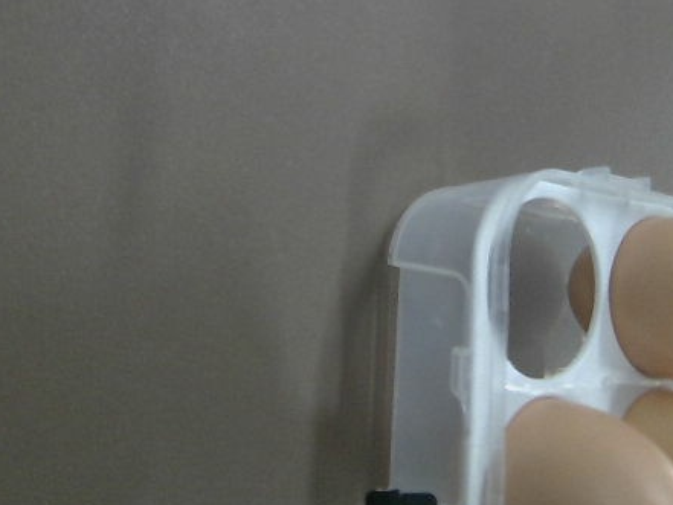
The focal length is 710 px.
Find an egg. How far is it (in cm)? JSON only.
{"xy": [576, 458], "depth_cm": 14.5}
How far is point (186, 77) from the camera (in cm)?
15.4
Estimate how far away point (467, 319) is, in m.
0.150
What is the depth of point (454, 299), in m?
0.155
